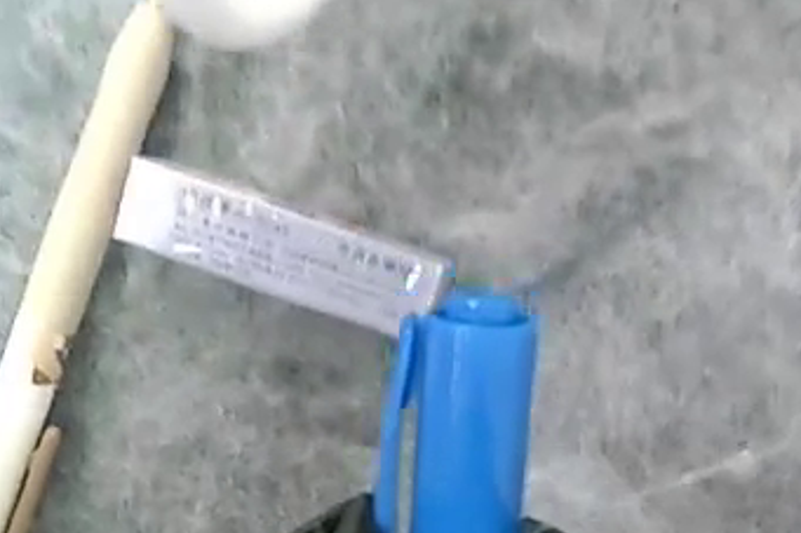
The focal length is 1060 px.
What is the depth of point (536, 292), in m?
0.212
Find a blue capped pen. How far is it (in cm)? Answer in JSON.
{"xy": [459, 468], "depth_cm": 11.8}
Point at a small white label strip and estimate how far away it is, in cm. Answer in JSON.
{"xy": [278, 245], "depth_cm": 20.0}
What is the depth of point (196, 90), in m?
0.214
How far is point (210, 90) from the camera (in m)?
0.214
